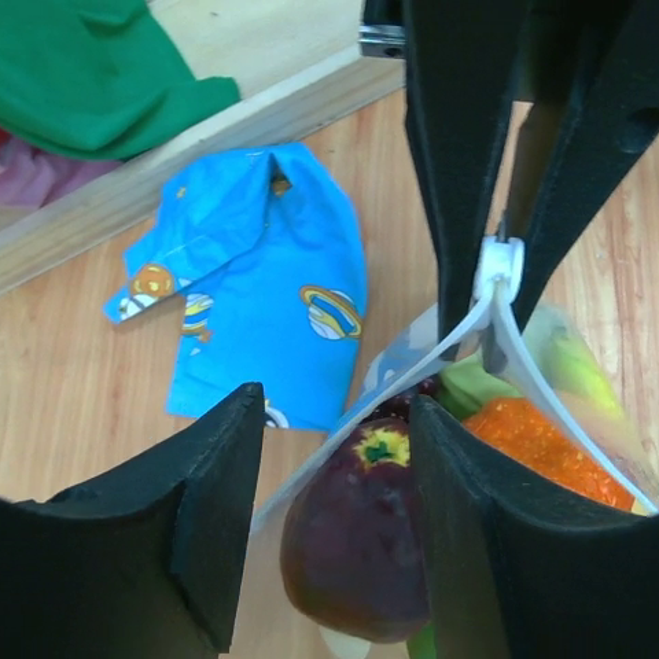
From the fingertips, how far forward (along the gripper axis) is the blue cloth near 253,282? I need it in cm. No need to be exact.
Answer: about 22 cm
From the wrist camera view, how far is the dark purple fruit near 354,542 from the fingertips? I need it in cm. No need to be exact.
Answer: about 6 cm
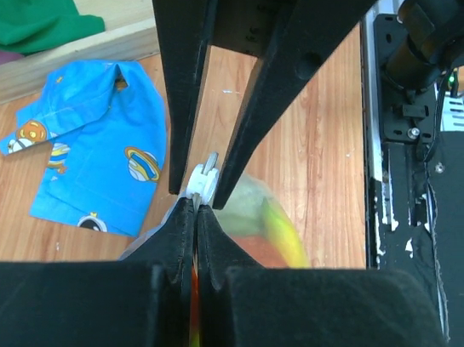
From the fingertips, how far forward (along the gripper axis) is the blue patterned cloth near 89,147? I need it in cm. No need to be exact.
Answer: about 20 cm
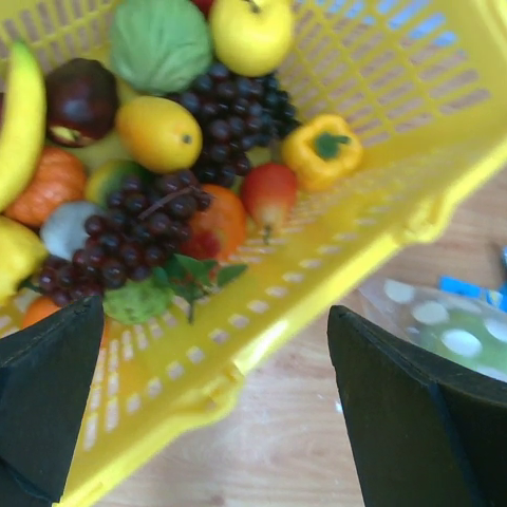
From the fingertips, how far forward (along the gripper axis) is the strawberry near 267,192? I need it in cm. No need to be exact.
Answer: about 23 cm
